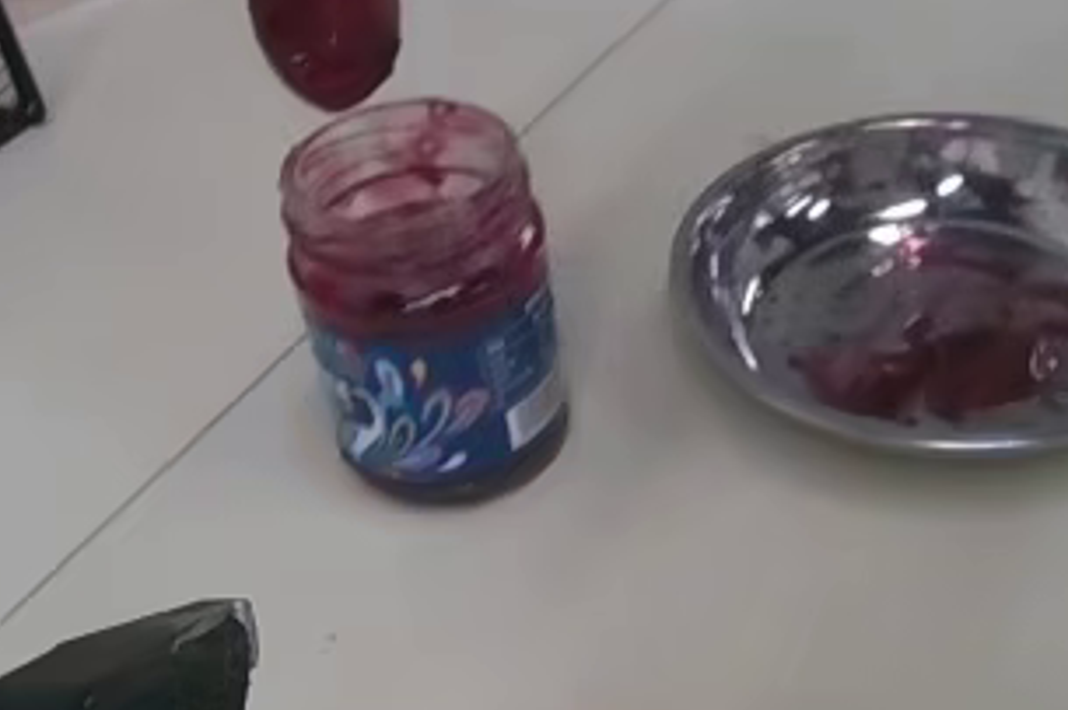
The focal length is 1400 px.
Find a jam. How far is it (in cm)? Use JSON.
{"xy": [418, 232], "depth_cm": 28.0}
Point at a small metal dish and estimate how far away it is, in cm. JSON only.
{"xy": [933, 285], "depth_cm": 37.0}
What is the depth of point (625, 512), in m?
0.33
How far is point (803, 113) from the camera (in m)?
0.45
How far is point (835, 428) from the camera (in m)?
0.32
